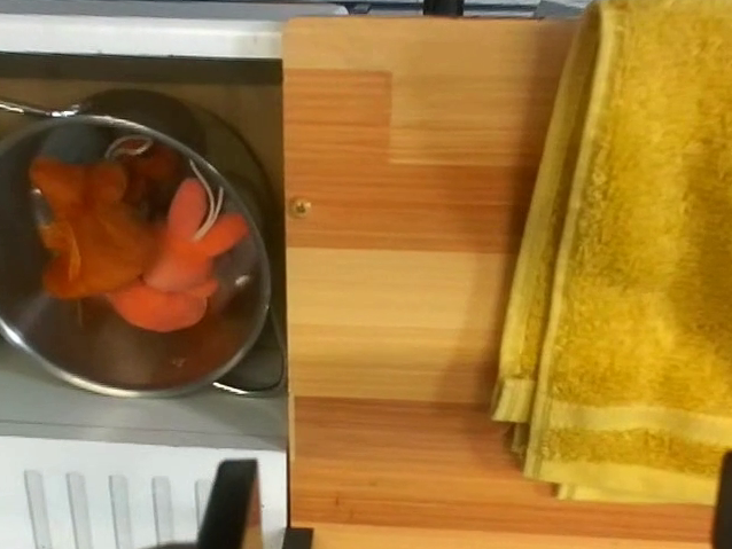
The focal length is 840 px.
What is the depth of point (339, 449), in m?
0.339
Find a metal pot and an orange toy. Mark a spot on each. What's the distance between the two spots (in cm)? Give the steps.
Metal pot: pixel (117, 360), depth ~ 38.0 cm
Orange toy: pixel (96, 236), depth ~ 36.4 cm
Difference in the image plane ~ 5.3 cm
Depth difference = 38.0 - 36.4 = 1.6 cm
Total distance = sqrt(difference in the image plane**2 + depth difference**2) = sqrt(5.3**2 + 1.6**2) = 5.5 cm
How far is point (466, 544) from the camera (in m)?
0.353
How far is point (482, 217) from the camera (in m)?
0.292
